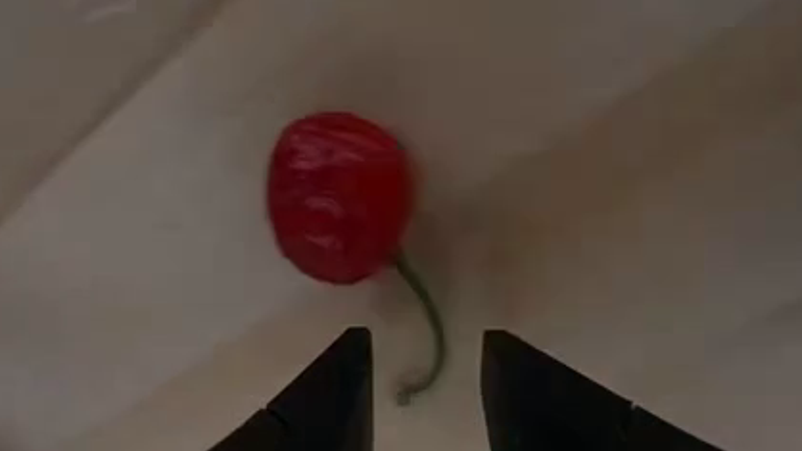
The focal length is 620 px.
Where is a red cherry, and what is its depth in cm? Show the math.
Position in the image: (338, 169)
Edges: (340, 114), (340, 283)
Size in pixels = 283 - 114 = 169 px
Physical size ≈ 2.7 cm
Distance = focal length · physical size / size in pixels = 620 · 2.7 / 169 = 9.9 cm
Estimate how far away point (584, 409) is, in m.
0.075
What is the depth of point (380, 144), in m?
0.095
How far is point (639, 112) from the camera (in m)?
0.092
